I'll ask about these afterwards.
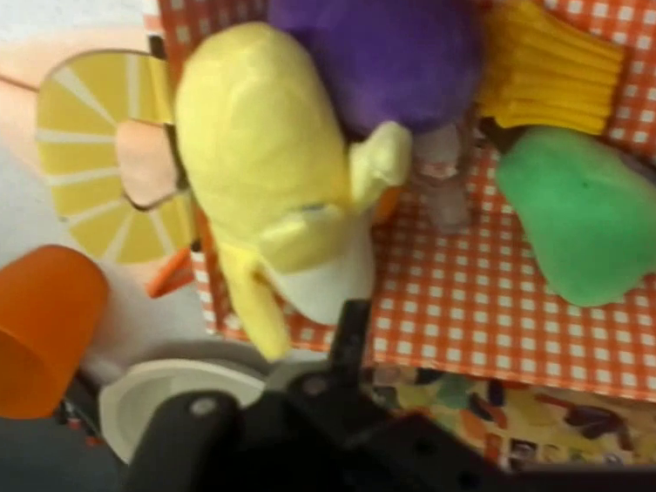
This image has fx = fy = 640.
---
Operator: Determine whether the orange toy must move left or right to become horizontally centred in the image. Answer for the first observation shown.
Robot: right
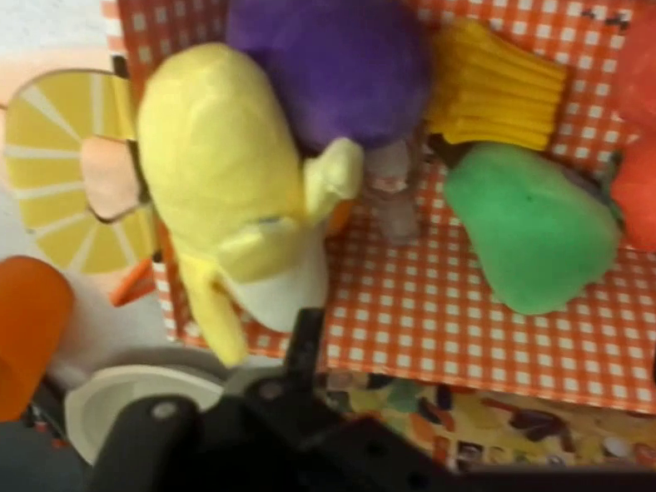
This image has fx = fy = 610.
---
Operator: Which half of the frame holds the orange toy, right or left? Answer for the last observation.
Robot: left
